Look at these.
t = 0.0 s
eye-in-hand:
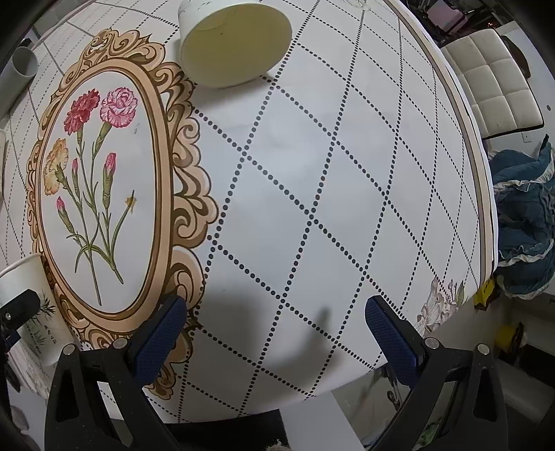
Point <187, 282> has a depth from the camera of 137 millimeters.
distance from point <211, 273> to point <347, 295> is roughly 104 millimeters
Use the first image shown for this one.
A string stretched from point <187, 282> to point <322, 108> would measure 164 millimeters.
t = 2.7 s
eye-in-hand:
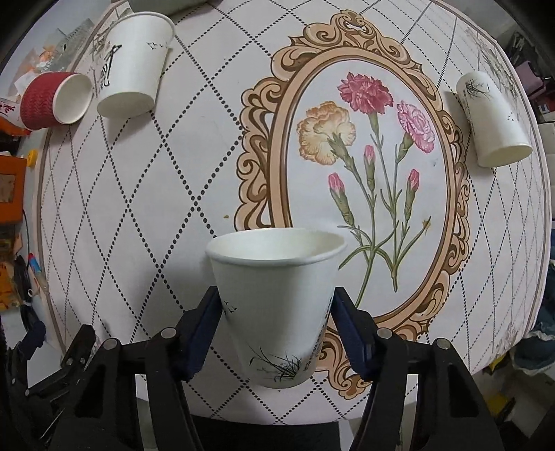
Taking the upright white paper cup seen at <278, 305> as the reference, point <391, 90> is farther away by 52 millimeters.
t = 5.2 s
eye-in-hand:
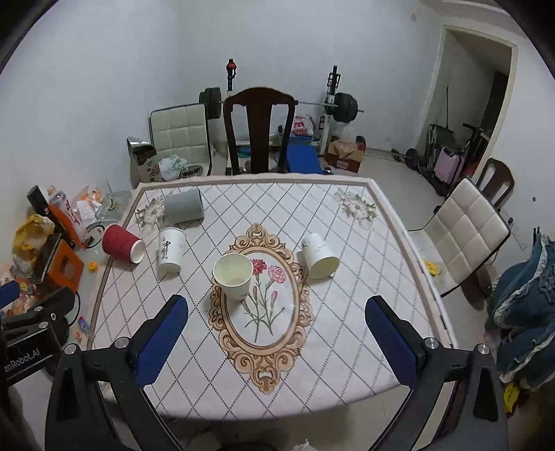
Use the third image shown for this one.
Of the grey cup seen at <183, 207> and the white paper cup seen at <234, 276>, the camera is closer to the white paper cup.
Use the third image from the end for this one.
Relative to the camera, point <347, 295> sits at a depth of 157 millimeters.
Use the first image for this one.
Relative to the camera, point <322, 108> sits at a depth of 143 millimeters.
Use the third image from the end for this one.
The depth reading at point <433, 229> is 169 millimeters.
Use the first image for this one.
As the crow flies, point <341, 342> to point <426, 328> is 116 millimeters.
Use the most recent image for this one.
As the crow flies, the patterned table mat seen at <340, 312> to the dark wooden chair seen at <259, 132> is 1115 millimeters.
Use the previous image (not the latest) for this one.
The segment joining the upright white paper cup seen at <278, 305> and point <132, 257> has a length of 143 millimeters.
